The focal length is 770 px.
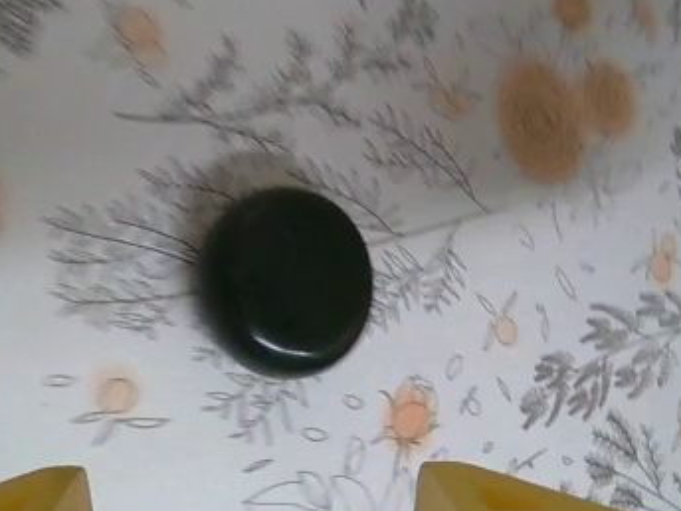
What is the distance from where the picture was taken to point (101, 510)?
6.92 inches

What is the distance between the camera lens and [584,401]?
278 mm

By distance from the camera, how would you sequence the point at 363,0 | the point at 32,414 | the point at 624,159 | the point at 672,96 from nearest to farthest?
1. the point at 32,414
2. the point at 363,0
3. the point at 624,159
4. the point at 672,96

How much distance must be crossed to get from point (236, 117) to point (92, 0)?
0.049 metres

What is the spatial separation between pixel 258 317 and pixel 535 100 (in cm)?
15.3

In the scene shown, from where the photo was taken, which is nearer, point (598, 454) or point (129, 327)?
point (129, 327)

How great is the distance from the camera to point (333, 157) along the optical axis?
22.9cm

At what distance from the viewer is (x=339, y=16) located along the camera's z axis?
0.237 m

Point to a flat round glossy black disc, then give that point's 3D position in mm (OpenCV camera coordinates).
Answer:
[286, 278], at (-14, 5, 189)

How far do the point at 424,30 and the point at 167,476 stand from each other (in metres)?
0.162

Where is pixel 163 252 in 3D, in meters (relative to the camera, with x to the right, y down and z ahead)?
(-0.045, -0.001, 0.193)

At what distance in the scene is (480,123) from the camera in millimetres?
267

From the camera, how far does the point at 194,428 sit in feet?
0.631

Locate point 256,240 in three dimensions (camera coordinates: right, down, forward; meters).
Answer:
(-0.021, -0.004, 0.187)

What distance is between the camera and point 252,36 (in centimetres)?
21.7

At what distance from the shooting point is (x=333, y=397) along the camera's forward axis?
218mm

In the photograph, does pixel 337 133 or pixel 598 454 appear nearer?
pixel 337 133

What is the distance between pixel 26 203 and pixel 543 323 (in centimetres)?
17.5
